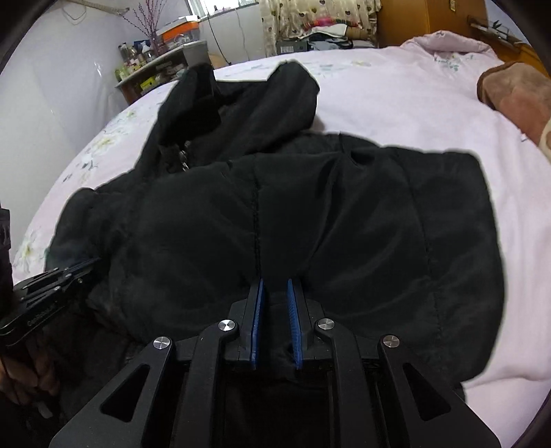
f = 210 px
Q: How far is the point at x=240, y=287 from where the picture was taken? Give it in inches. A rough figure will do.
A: 4 in
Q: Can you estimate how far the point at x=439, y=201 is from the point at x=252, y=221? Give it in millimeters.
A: 121 mm
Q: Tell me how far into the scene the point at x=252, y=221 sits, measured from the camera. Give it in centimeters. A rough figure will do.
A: 12 cm
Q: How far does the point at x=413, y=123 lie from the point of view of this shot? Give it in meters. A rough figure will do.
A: 0.22 m
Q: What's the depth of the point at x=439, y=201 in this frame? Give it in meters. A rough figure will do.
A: 0.11 m
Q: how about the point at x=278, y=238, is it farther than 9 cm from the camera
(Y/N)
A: Y
